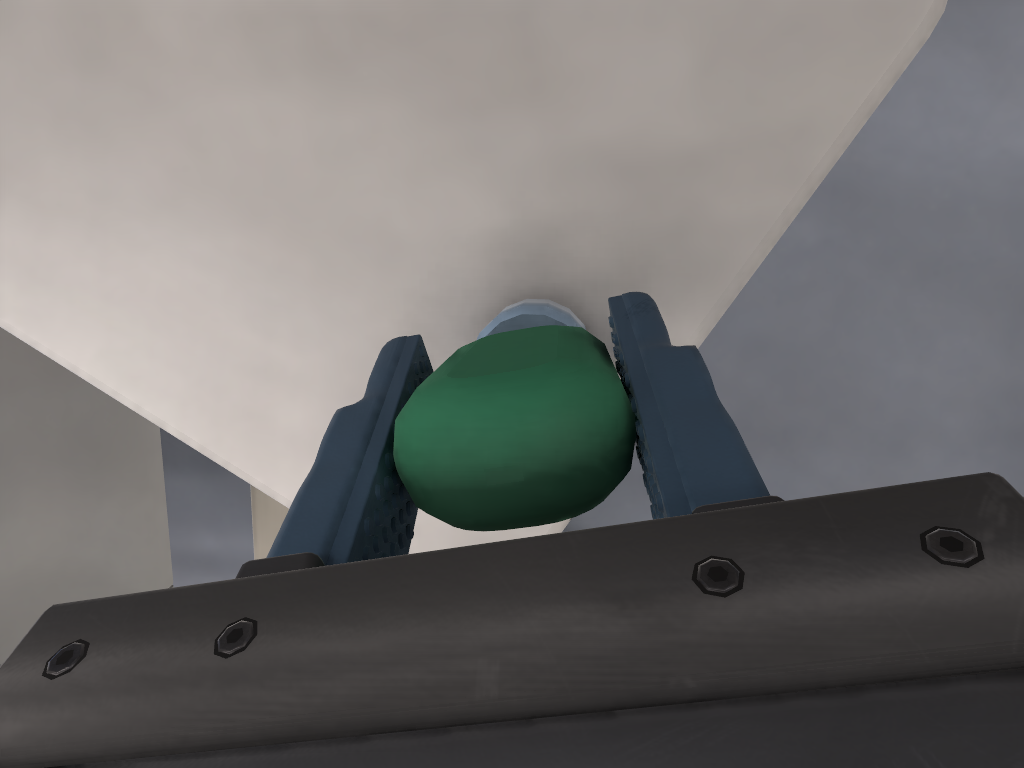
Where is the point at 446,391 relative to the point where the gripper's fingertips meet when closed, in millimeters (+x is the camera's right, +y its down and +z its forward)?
(-13, 10, -50)

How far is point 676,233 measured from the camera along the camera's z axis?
0.638 ft

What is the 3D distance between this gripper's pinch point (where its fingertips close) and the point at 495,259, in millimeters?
60

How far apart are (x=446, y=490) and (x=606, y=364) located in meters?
0.042

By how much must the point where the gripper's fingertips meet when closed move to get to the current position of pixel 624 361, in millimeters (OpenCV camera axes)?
(20, 4, -32)

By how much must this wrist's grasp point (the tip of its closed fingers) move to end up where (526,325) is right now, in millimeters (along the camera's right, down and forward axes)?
(2, -8, 20)

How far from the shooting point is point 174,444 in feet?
3.679

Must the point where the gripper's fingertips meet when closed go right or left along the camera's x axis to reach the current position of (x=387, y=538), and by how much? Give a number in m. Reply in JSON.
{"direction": "left", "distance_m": 0.024}

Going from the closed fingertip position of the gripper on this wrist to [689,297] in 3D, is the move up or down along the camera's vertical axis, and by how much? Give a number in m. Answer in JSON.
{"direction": "up", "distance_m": 0.020}

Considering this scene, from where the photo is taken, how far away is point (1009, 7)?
846 mm

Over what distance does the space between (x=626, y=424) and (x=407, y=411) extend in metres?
0.039

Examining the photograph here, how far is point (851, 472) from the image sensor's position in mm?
1012

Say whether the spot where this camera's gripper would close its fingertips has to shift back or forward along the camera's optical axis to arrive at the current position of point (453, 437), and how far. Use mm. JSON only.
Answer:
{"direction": "back", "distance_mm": 56}

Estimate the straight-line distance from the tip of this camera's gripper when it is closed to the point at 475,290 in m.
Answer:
0.059

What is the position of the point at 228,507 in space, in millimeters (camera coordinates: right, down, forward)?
(-539, 235, 1140)

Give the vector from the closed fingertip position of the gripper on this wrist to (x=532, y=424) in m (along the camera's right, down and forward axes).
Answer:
(0.001, 0.015, -0.058)

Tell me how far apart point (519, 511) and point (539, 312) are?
0.086m

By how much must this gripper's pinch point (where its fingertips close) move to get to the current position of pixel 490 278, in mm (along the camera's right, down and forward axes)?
(-9, -27, 51)

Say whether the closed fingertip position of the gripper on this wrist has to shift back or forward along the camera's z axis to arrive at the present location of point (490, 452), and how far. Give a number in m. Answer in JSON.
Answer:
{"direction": "back", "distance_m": 0.057}

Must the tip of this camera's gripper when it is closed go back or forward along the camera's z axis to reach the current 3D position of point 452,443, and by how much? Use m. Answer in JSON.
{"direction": "back", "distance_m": 0.056}
